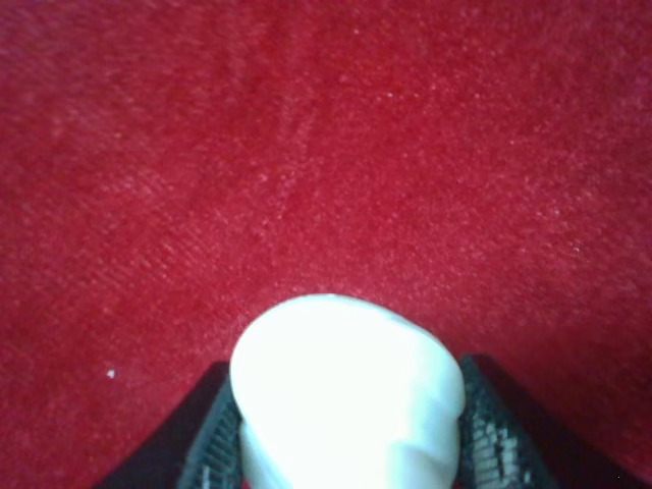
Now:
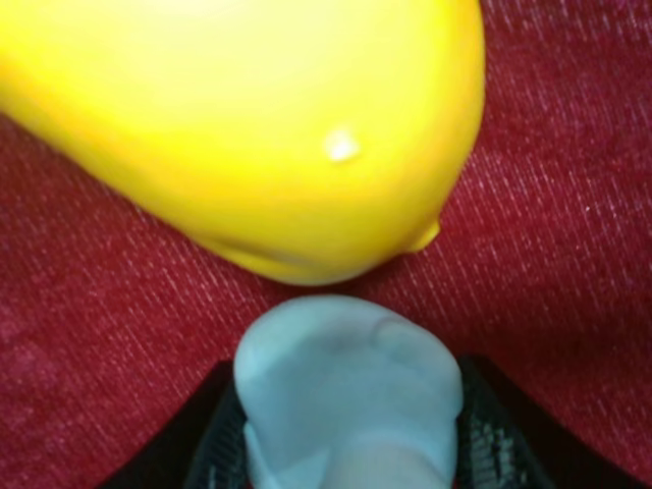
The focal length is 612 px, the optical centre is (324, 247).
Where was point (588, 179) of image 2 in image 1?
out of view
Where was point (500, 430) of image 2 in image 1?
on the gripper
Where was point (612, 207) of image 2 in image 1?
out of view
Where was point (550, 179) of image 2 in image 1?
out of view
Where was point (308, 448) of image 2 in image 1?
out of view
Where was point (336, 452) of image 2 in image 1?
out of view
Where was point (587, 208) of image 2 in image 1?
out of view
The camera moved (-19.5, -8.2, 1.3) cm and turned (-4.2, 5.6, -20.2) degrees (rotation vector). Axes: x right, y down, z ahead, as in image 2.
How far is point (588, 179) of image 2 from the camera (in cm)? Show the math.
Match in image 1: out of view, so can't triangulate
Depth by eye ≈ 12.4 cm
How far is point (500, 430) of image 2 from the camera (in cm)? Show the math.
Match in image 1: it moves with the camera, so can't triangulate
Depth by eye ≈ 9.7 cm
